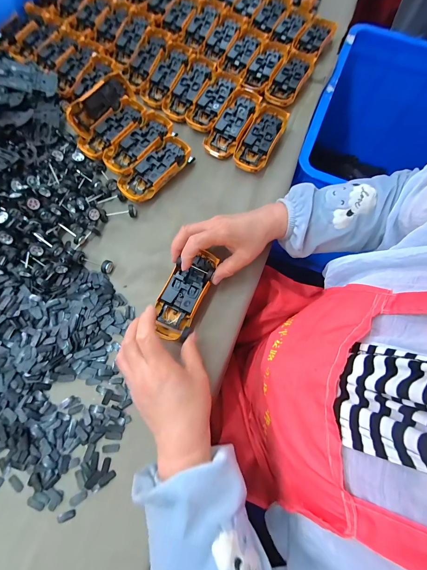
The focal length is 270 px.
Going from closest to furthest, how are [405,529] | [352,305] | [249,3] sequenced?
[405,529], [352,305], [249,3]

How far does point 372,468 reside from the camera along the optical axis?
0.193 metres

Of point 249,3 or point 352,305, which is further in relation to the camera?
point 249,3

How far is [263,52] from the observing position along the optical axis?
0.501 m

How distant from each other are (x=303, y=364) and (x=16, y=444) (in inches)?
13.44

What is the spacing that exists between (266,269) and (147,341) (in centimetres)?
28.8

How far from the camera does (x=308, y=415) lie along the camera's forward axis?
23.9 centimetres

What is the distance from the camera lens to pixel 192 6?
20.99 inches

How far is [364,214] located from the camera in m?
0.345

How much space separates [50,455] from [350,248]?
1.543 feet

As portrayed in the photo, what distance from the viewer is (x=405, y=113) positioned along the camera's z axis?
2.367 ft

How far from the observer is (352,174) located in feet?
2.860

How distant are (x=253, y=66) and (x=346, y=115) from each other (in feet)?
1.413

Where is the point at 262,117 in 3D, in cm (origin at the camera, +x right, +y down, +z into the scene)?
(8.8, -29.6, 45.6)

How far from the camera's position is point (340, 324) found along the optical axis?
0.858 feet

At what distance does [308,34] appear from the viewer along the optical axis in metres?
0.525

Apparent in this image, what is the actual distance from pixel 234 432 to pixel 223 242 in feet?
0.943

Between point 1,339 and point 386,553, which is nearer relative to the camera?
point 386,553

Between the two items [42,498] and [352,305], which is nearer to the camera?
[352,305]

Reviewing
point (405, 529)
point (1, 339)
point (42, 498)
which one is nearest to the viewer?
point (405, 529)

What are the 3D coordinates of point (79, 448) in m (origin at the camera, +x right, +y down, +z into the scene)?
(-0.158, 0.192, 0.322)

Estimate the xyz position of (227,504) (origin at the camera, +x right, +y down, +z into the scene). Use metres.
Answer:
(0.012, 0.187, 0.234)

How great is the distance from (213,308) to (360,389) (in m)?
0.214
